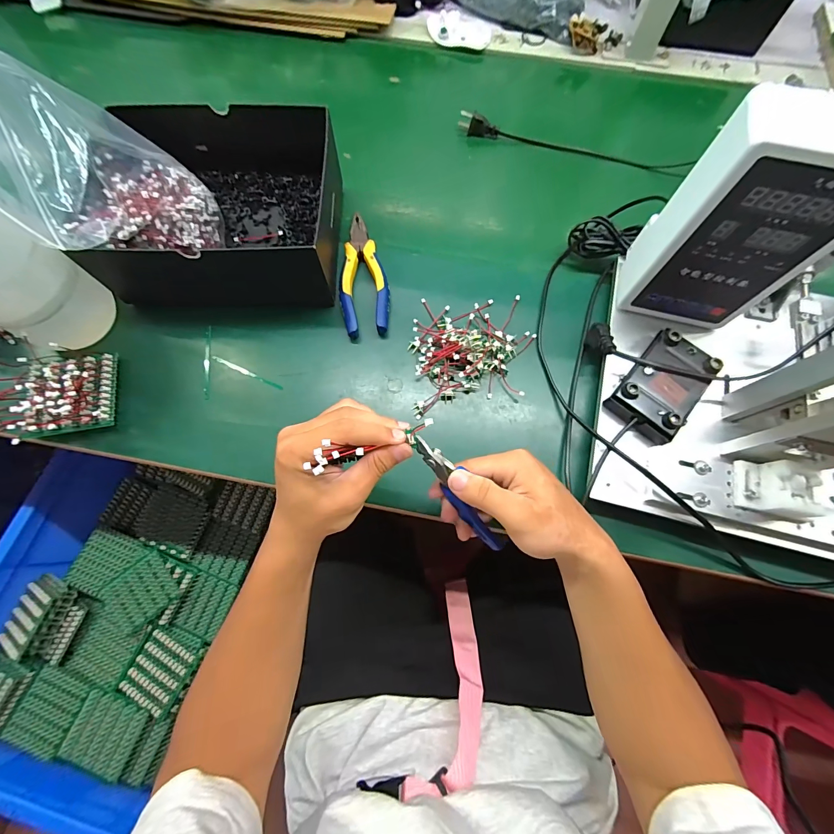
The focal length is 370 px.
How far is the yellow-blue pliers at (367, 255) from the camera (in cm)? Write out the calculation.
Edge pixels: (362, 219), (379, 335)
Real size parallel to the image plane ≈ 13.4 cm
Apparent size = √((379 − 362)² + (335 − 219)²) = 117 px
Depth = focal length × real size ÷ apparent size = 370 × 13.4 ÷ 117 = 42.4 cm
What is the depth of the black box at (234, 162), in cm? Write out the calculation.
Edge pixels: (68, 252), (338, 251)
Real size parallel to the image plane ≈ 29.8 cm
Apparent size = √((338 − 68)² + (252 − 251)²) = 270 px
Depth = focal length × real size ÷ apparent size = 370 × 29.8 ÷ 270 = 40.8 cm
